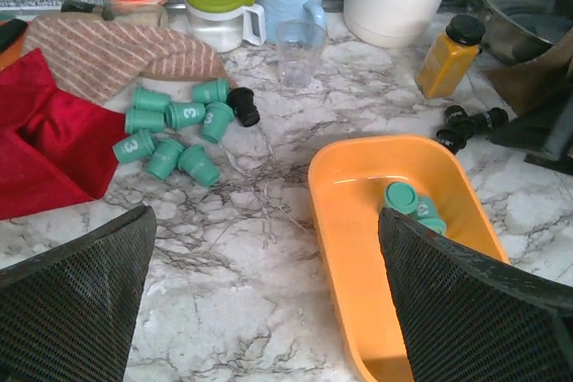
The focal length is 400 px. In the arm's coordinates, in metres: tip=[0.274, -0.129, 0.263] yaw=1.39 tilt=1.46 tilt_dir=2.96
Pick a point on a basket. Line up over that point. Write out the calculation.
Basket: pixel (351, 257)
Going straight down, the gripper lands at: (242, 339)
Gap right in the picture ≈ 0.109 m
Gap up in the picture ≈ 0.080 m
Picture right, in the arm's axes = (cos(yaw), sin(yaw)) = (cos(1.39), sin(1.39)) = (0.180, 0.984)
Picture up, in the arm's axes = (-sin(yaw), cos(yaw)) = (-0.984, 0.180)
Move = gap right × picture right + gap up × picture up = 0.109 × (0.180, 0.984) + 0.080 × (-0.984, 0.180) = (-0.059, 0.122) m
New position = tip + move = (0.274, -0.129) + (-0.059, 0.122) = (0.215, -0.007) m
Distance to move = √((-0.059)² + 0.122²) = 0.136 m
Lined up already (within 0.02 m)? 0.136 ≥ 0.02, so no
